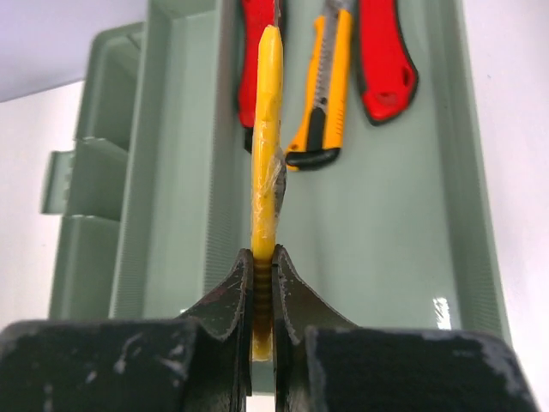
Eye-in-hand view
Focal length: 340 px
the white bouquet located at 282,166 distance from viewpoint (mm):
Not in frame.
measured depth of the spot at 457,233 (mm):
201
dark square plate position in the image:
Not in this picture.
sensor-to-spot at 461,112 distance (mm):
196
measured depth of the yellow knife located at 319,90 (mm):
242
